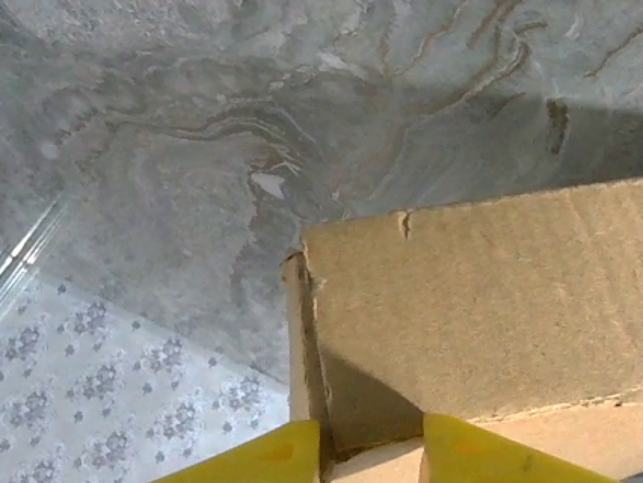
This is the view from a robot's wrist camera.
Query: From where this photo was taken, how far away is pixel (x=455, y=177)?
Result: That's 209 millimetres.
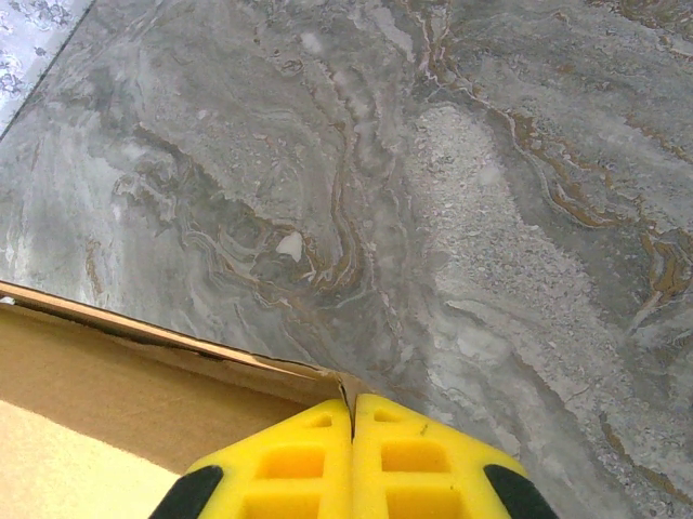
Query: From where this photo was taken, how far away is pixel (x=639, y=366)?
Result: That's 172 millimetres.
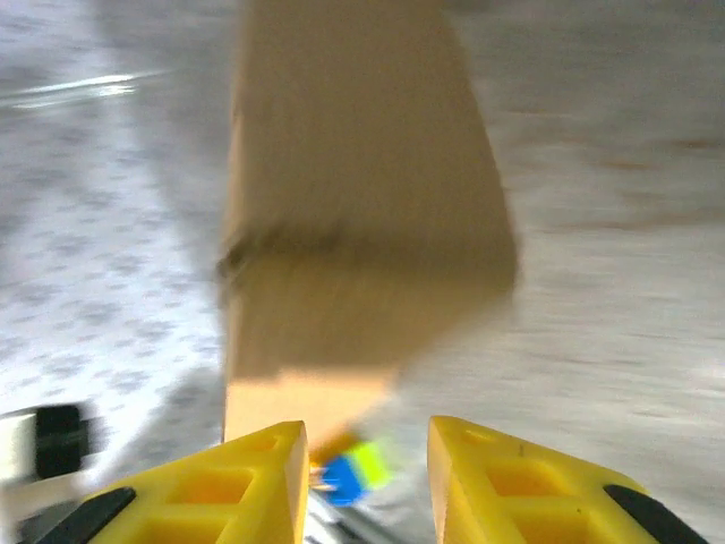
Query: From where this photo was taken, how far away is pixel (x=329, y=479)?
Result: That's 328 millimetres.
